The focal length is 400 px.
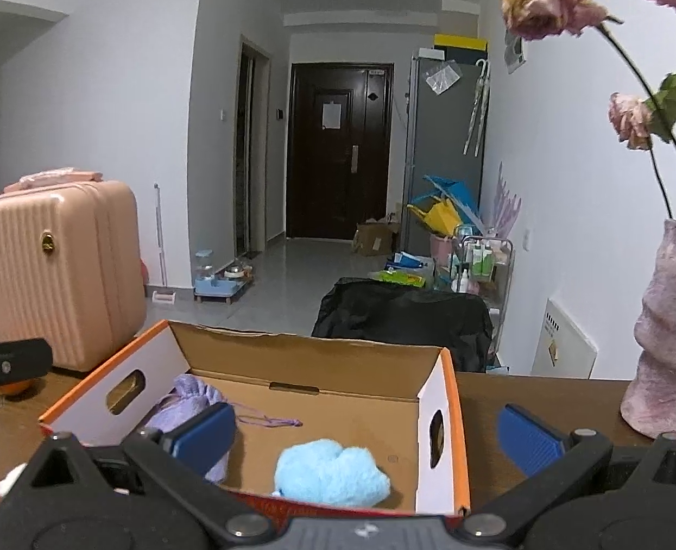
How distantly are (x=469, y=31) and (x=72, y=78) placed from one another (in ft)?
11.09

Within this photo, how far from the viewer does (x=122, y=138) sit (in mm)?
2584

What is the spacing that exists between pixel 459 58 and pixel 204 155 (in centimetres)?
202.2

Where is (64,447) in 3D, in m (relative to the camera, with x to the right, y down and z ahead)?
(-0.063, 0.037, 0.070)

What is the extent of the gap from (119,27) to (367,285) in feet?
9.41

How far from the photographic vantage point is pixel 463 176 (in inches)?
110.21

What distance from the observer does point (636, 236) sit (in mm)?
767

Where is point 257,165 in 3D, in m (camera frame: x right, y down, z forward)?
(-0.809, -1.099, 3.908)

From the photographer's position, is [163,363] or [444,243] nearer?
[163,363]

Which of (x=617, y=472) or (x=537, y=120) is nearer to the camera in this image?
(x=617, y=472)

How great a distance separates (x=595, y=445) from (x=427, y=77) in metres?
3.01

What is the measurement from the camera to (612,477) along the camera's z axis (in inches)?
2.69

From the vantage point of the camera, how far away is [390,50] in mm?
4157

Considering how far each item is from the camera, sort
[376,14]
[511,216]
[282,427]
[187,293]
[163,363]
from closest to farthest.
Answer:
[282,427] < [163,363] < [511,216] < [187,293] < [376,14]

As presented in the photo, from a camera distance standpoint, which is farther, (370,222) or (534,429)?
(370,222)

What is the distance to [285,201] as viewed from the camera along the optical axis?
192.43 inches

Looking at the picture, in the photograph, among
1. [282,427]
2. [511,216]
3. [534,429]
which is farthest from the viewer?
[511,216]

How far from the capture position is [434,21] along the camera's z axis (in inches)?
146.39

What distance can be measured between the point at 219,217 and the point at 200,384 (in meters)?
3.01

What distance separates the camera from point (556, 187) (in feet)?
4.33

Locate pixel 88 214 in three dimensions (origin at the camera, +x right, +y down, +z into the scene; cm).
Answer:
(-29.7, -7.7, 41.2)

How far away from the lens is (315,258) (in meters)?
4.03

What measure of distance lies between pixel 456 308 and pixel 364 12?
4.07 metres
